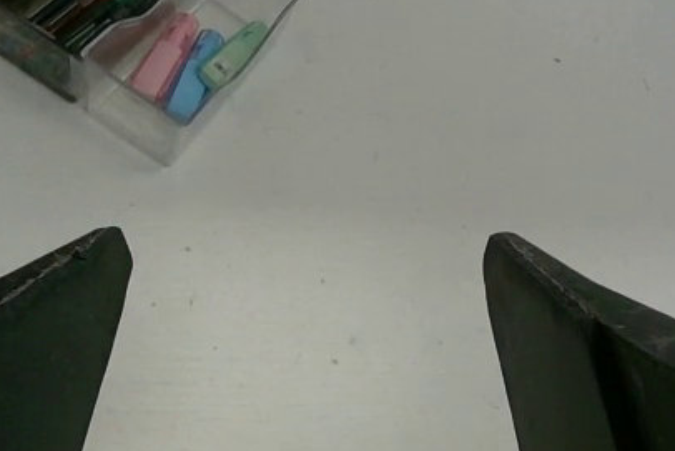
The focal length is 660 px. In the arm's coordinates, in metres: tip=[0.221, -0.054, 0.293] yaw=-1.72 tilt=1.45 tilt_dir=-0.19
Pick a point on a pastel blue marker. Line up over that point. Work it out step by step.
Pastel blue marker: at (190, 94)
Where the gripper would land: (148, 442)
Offset right in the image ≈ -0.007 m (measured in the arm's xy plane; from this camera angle, the point appears right of the landing spot)
Offset up in the image ≈ 0.231 m
Image right, in the arm's axes = (cos(yaw), sin(yaw)) = (cos(-1.72), sin(-1.72)) = (-0.149, -0.989)
Image up, in the arm's axes = (-sin(yaw), cos(yaw)) = (0.989, -0.149)
Move = offset right × image right + offset up × image up = -0.007 × (-0.149, -0.989) + 0.231 × (0.989, -0.149) = (0.230, -0.027) m
Goal = tip + move = (0.221, -0.054) + (0.230, -0.027) = (0.451, -0.081) m
Distance to move = √(0.230² + (-0.027)²) = 0.232 m
Already lined up (within 0.02 m)? 0.232 ≥ 0.02, so no
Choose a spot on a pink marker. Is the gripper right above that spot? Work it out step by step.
Pink marker: at (157, 74)
Where the gripper would land: (148, 442)
Offset right in the image ≈ -0.033 m
Offset up in the image ≈ 0.243 m
Image right, in the arm's axes = (cos(yaw), sin(yaw)) = (cos(-1.72), sin(-1.72)) = (-0.149, -0.989)
Image up, in the arm's axes = (-sin(yaw), cos(yaw)) = (0.989, -0.149)
Move = offset right × image right + offset up × image up = -0.033 × (-0.149, -0.989) + 0.243 × (0.989, -0.149) = (0.245, -0.004) m
Goal = tip + move = (0.221, -0.054) + (0.245, -0.004) = (0.466, -0.058) m
Distance to move = √(0.245² + (-0.004)²) = 0.245 m
Lined up (within 0.02 m)? 0.245 ≥ 0.02, so no
